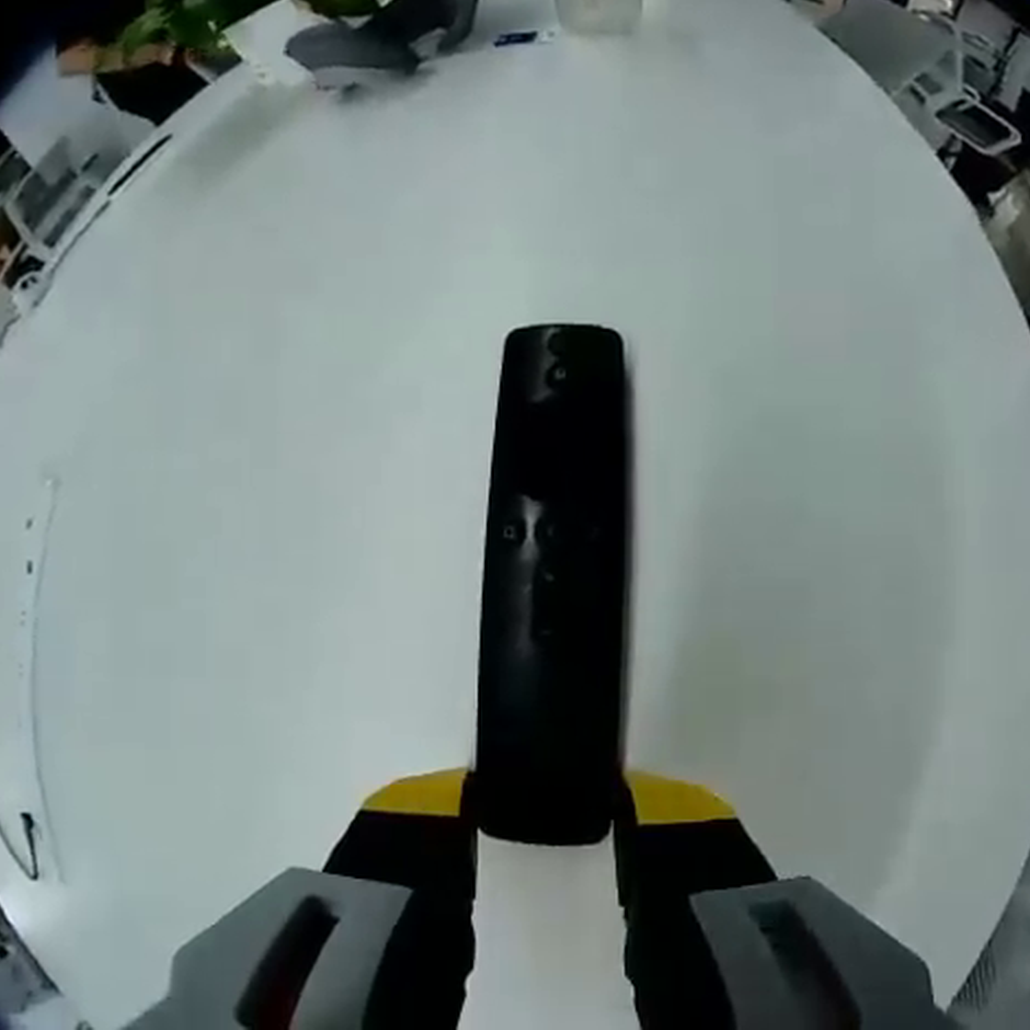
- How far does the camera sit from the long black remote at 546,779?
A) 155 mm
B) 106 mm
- B) 106 mm
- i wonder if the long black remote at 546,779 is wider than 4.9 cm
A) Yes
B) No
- B) No
